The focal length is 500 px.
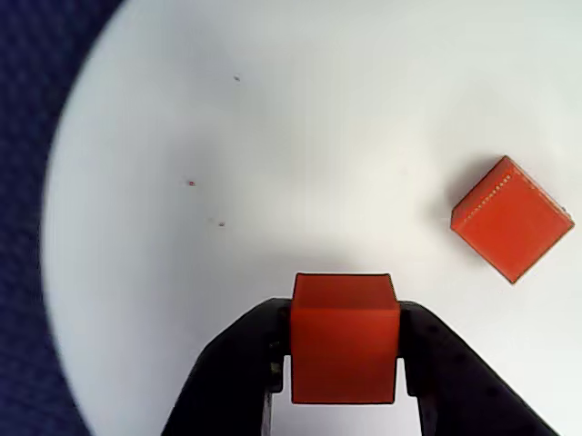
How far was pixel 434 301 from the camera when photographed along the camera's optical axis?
148 mm

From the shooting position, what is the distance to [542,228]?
0.384 feet

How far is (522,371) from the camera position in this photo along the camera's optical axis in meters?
0.145

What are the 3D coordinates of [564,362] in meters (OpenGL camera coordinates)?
(0.079, -0.050, -0.142)

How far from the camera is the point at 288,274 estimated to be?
0.514 ft

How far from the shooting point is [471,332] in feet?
0.480

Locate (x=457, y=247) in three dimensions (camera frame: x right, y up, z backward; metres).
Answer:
(0.038, -0.010, -0.143)

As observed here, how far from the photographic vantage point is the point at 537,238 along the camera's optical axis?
0.387 feet

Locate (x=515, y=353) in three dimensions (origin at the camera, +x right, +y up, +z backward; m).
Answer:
(0.060, -0.045, -0.145)

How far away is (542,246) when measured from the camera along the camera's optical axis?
0.118 meters

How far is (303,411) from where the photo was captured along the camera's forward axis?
0.557 feet

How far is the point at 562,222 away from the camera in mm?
115
